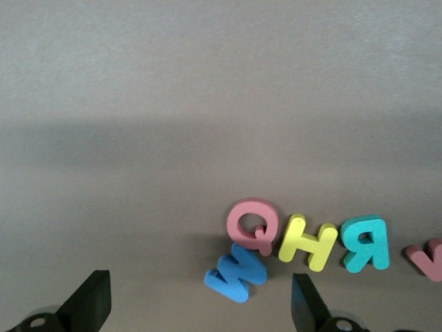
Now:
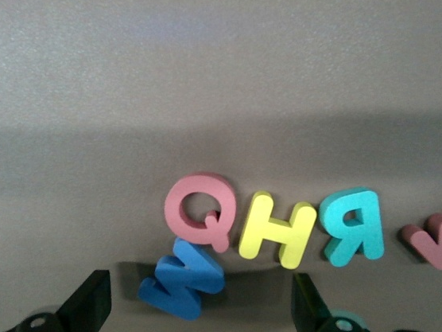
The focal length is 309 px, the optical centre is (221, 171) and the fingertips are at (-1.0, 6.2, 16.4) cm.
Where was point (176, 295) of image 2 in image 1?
[231, 284]
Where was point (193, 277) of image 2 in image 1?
[244, 272]
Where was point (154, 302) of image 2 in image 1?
[215, 286]
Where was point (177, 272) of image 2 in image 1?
[232, 268]
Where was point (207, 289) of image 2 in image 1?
[254, 281]
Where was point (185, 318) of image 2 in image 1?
[237, 300]
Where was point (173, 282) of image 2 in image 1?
[229, 274]
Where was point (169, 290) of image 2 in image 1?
[226, 280]
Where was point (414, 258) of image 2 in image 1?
[414, 270]
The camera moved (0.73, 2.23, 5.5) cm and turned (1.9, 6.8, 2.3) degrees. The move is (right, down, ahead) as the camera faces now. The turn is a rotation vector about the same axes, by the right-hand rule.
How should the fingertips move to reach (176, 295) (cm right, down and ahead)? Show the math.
In image 1: (231, 284)
Lens distortion: small
Corrected for the turn = (231, 284) rotated by (-1.9, -6.8, -2.3) degrees = (199, 296)
Disparity in x = 199 - 176 = 23 px
Pixels from centre = 199 - 221 = -22 px
Depth = (focal length · move right - pixels from centre · move ahead) / disparity = (309 · 0.73 - (-22) · 5.5) / 23 = (225.57 - (-121)) / 23 = 346.57 / 23 = 15.1 cm
Right of the camera = (x - centre x) · depth / focal length = (176 - 221) · 15.1 / 309 = -2.2 cm
Down from the camera = (y - centre y) · depth / focal length = (295 - 171) · 15.1 / 309 = 6.1 cm
From the fingertips = (right, down, depth) - fingertips = (-2.2, 6.1, 15.1) - (-1.0, 6.2, 16.4) = (-1.2, -0.1, -1.3) cm
Between the fingers? yes
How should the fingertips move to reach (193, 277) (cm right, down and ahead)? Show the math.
In image 1: (244, 272)
Lens distortion: small
Corrected for the turn = (244, 272) rotated by (-1.9, -6.8, -2.3) degrees = (212, 283)
Disparity in x = 212 - 193 = 19 px
Pixels from centre = 212 - 221 = -9 px
Depth = (focal length · move right - pixels from centre · move ahead) / disparity = (309 · 0.73 - (-9) · 5.5) / 19 = (225.57 - (-49.5)) / 19 = 275.07 / 19 = 14.5 cm
Right of the camera = (x - centre x) · depth / focal length = (193 - 221) · 14.5 / 309 = -1.3 cm
Down from the camera = (y - centre y) · depth / focal length = (277 - 171) · 14.5 / 309 = 5.0 cm
From the fingertips = (right, down, depth) - fingertips = (-1.3, 5.0, 14.5) - (-1.0, 6.2, 16.4) = (-0.3, -1.2, -1.9) cm
Between the fingers? maybe
